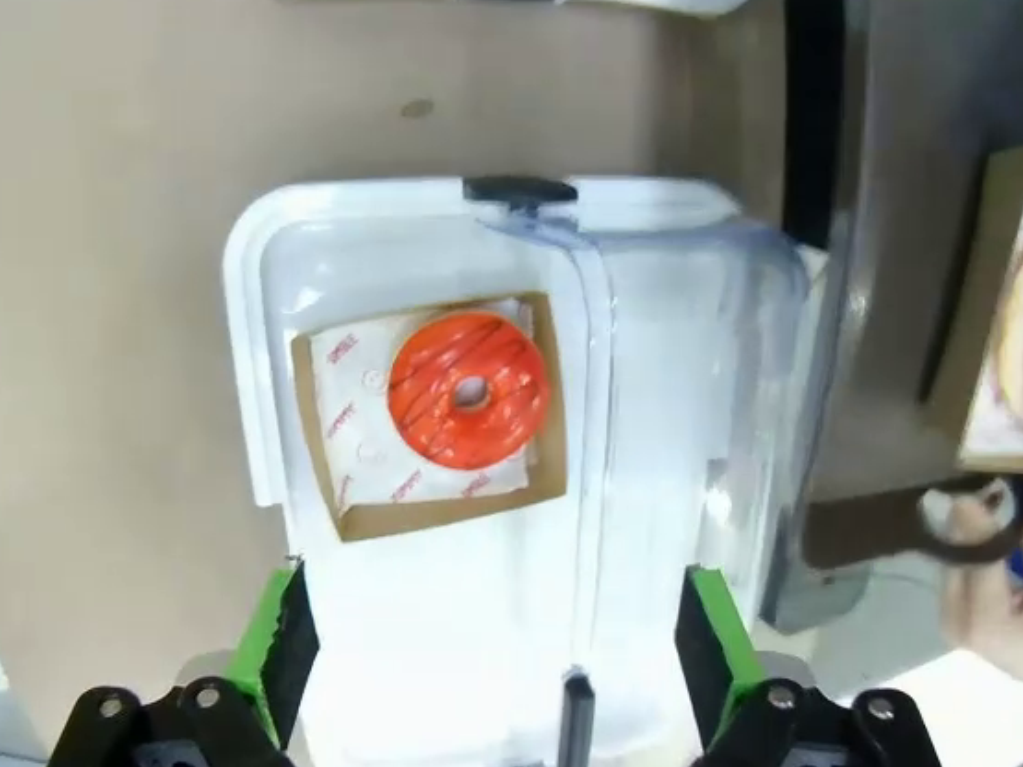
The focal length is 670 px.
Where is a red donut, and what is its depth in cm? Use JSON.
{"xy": [467, 389], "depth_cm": 36.8}
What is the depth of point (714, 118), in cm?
37.4
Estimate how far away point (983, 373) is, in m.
0.21
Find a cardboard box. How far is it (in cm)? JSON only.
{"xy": [983, 393], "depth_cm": 20.9}
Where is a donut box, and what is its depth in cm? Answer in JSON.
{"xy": [380, 487], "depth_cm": 40.1}
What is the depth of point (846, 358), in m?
0.22
